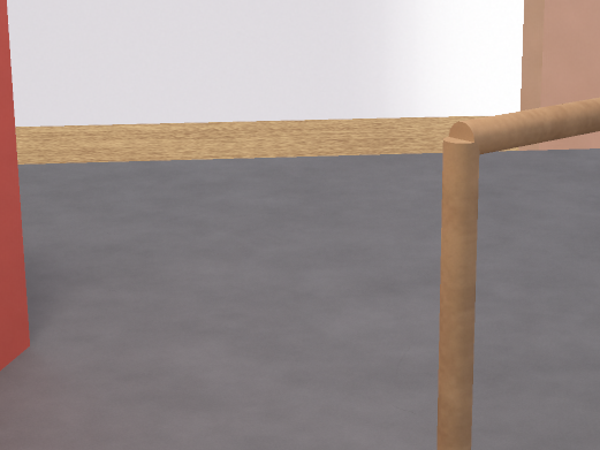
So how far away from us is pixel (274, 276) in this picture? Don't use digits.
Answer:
Eighty-seven centimetres.
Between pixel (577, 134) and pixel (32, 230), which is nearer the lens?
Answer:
Pixel (577, 134).
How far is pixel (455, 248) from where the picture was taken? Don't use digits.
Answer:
Forty-six centimetres.
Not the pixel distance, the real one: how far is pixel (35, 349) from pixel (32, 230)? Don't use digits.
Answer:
Twenty-six centimetres.
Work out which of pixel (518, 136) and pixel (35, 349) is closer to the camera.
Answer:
Pixel (518, 136).
